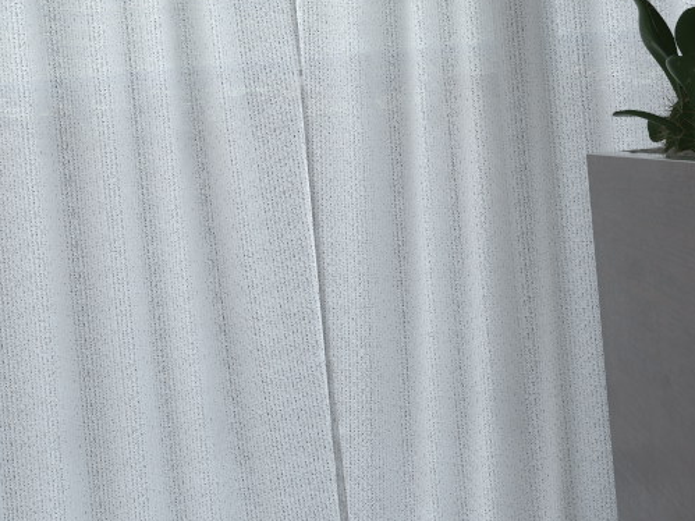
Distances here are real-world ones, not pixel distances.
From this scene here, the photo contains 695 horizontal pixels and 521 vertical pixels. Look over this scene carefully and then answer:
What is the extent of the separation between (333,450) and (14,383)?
60 centimetres

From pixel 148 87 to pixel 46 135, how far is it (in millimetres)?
205

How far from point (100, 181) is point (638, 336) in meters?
1.22

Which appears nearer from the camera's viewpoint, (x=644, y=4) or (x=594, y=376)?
(x=644, y=4)

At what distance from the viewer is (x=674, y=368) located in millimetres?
1236

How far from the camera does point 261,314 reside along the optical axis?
7.59ft

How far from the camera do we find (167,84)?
2.27 m

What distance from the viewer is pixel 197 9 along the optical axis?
2.22m

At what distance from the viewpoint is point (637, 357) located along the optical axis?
1390mm

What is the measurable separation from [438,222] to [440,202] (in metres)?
0.04

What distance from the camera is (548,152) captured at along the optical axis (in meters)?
2.28

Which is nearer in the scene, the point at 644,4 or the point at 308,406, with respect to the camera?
the point at 644,4

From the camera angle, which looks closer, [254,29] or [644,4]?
[644,4]

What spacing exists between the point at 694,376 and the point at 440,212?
45.0 inches

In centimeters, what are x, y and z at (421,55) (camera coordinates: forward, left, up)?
(228, -14, 38)

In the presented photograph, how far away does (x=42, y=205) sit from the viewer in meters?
2.30

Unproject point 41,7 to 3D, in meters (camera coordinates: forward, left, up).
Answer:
(2.19, 0.55, 0.46)

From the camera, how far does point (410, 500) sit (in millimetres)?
2304

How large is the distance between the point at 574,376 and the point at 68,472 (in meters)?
0.96

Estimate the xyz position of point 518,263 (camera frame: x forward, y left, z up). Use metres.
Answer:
(2.26, -0.31, -0.01)

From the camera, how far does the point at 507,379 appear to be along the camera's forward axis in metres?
2.32
